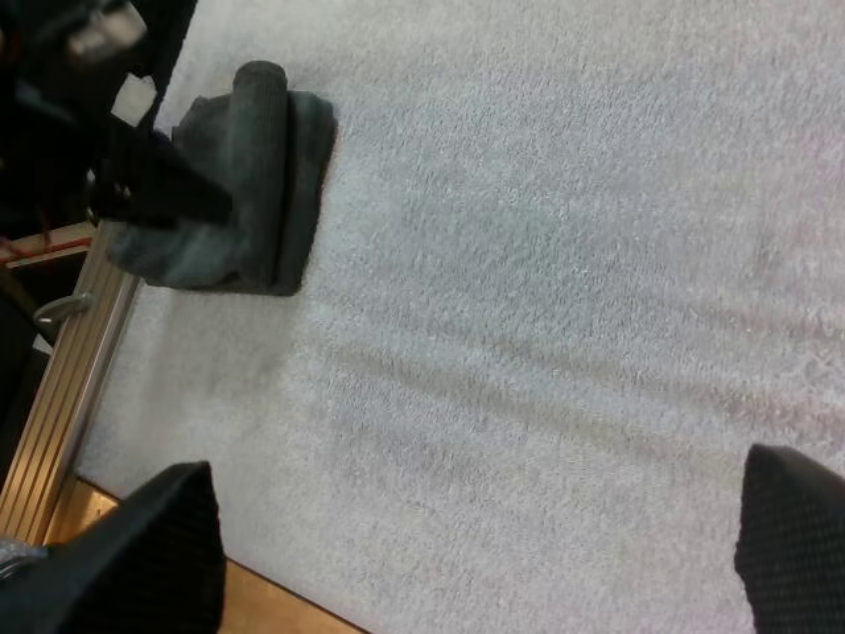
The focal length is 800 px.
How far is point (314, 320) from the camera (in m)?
0.55
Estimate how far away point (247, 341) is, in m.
0.58
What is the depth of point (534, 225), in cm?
46.2
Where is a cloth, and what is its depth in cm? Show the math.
Location: (259, 139)
Edges: (193, 288), (299, 93)
Apparent span = sqrt((299 - 193)^2 + (288 - 93)^2) = 222 px
Physical span ≈ 16.4 cm
Distance from the camera = focal length * physical span / apparent span = 800 * 16.4 / 222 = 59.1 cm
